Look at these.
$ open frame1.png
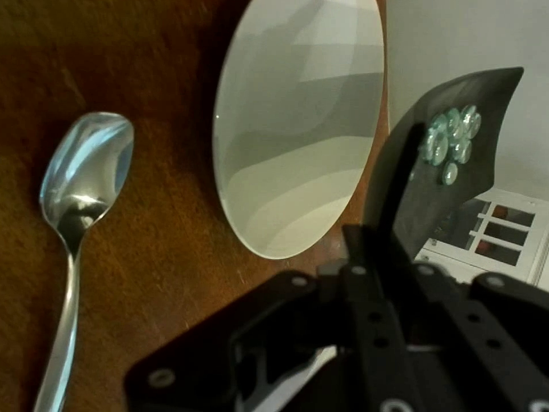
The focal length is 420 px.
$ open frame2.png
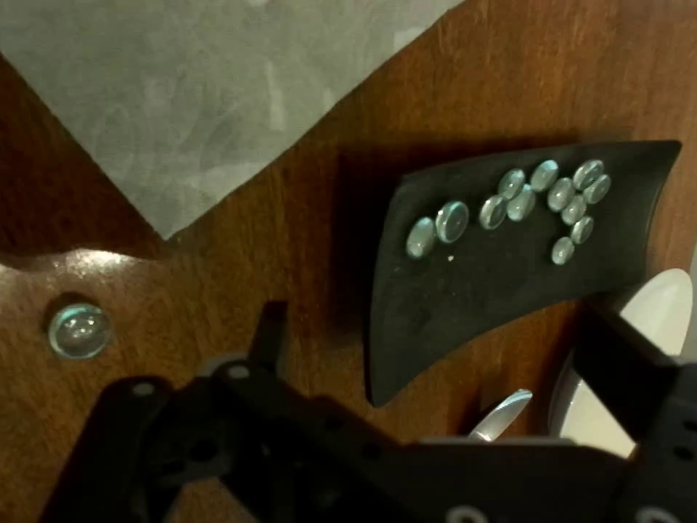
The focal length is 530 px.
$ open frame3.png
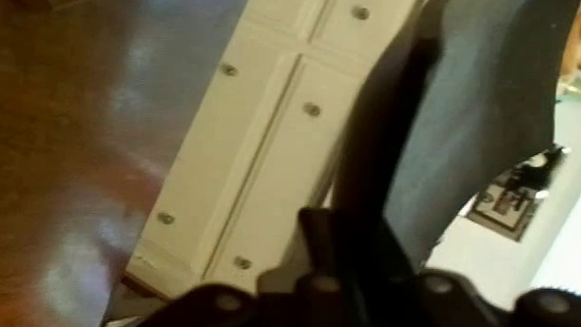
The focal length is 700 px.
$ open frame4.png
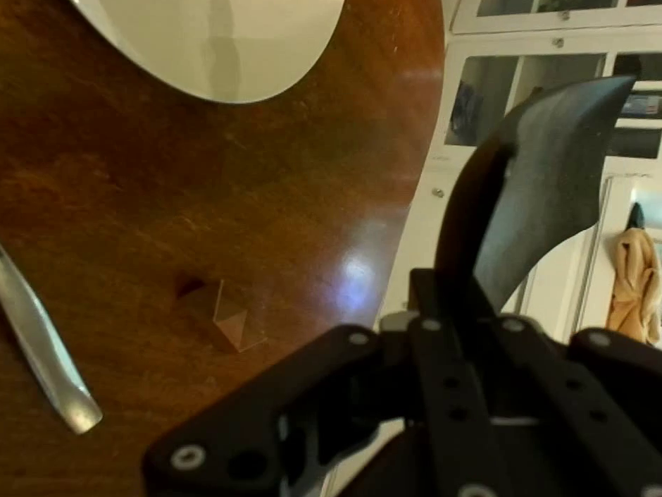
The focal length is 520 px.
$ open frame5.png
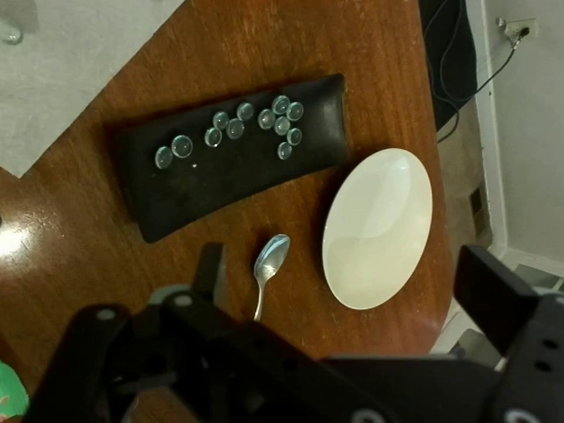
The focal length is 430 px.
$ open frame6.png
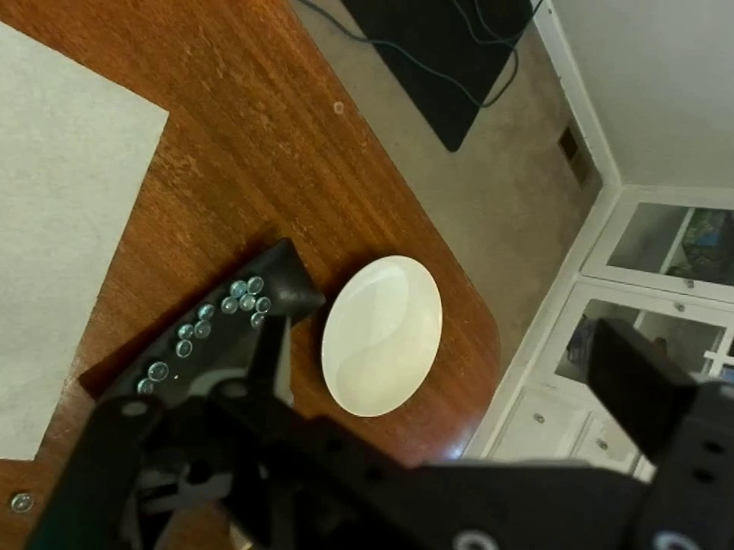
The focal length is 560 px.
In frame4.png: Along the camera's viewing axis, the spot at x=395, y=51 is 46 cm out.
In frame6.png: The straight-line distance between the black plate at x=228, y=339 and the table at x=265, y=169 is 19 cm.
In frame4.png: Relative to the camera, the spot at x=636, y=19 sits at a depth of 174 cm.
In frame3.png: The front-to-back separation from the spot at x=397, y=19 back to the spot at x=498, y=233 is 28 cm.
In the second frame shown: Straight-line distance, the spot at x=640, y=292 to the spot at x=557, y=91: 19 cm.
